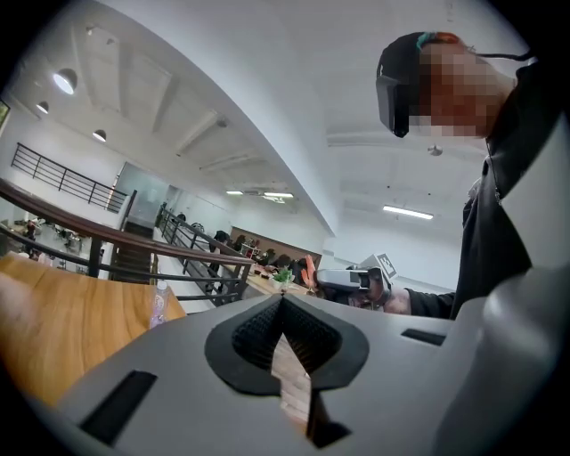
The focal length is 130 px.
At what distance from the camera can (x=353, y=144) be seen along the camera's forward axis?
169.4 cm

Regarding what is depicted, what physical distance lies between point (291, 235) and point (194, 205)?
3893mm

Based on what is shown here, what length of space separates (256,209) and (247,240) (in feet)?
4.104

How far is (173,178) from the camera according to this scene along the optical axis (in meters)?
3.963

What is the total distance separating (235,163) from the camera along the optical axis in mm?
3545

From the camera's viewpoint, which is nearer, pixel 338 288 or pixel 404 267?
pixel 338 288

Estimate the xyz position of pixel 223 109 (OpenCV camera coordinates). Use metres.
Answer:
(-0.417, -0.832, 0.703)

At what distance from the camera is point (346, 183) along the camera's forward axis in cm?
276.2

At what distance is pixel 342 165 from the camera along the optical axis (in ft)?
7.571

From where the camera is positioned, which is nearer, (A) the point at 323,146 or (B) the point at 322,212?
(A) the point at 323,146

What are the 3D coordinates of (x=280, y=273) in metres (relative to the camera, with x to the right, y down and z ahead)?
(-0.024, 0.420, 1.247)

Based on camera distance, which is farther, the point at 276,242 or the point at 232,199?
the point at 232,199

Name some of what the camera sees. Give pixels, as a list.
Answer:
- shrimp (310, 270)

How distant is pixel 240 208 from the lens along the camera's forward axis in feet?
18.618

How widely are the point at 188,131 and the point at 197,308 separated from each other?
4.158 m

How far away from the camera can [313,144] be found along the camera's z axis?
61.25 inches

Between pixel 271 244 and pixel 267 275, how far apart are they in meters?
3.147

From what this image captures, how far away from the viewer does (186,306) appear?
1.424m
